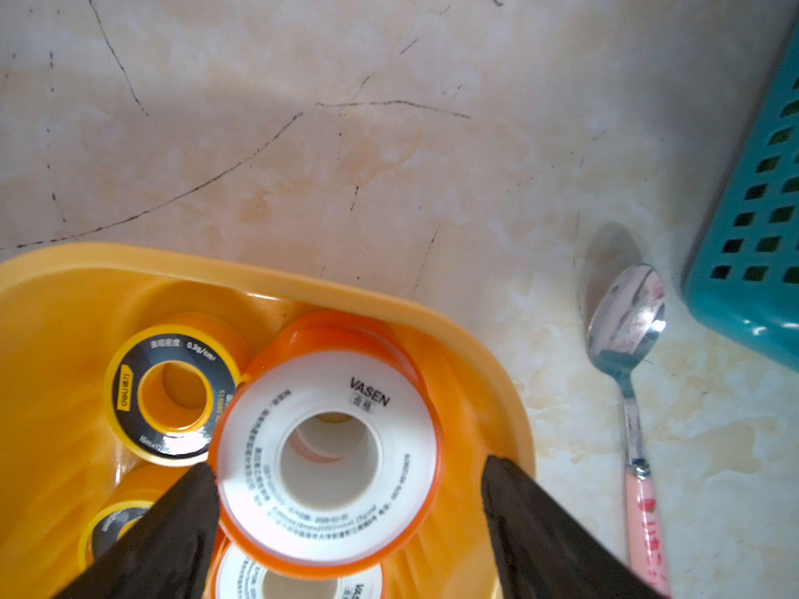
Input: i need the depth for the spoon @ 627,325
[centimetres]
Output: About 14 cm.
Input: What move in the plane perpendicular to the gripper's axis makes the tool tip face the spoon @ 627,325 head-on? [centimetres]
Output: Right by 12 cm and up by 1 cm.
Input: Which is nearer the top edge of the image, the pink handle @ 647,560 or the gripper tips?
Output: The gripper tips.
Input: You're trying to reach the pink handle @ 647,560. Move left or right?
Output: Right.
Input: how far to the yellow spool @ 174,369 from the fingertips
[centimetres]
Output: About 9 cm.
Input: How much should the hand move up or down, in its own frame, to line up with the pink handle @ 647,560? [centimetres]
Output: Down by 10 cm.
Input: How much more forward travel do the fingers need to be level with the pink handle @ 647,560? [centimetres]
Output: About 3 cm.
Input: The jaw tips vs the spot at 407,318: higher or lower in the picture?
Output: Lower.
